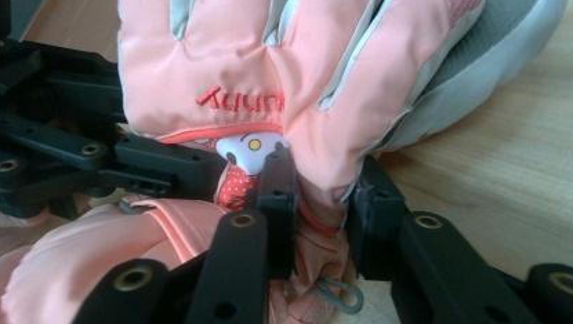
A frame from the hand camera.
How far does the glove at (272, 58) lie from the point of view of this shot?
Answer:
The camera is 0.087 meters from the glove at (272, 58).
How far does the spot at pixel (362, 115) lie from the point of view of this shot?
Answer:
The camera is 0.076 meters from the spot at pixel (362, 115).
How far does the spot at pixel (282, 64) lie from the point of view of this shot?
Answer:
The camera is 0.083 meters from the spot at pixel (282, 64).
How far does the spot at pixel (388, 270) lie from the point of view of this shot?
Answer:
The camera is 0.077 meters from the spot at pixel (388, 270).
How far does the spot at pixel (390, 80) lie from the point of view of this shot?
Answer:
The camera is 0.073 meters from the spot at pixel (390, 80).
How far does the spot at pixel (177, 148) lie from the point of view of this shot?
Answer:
The camera is 0.094 meters from the spot at pixel (177, 148).
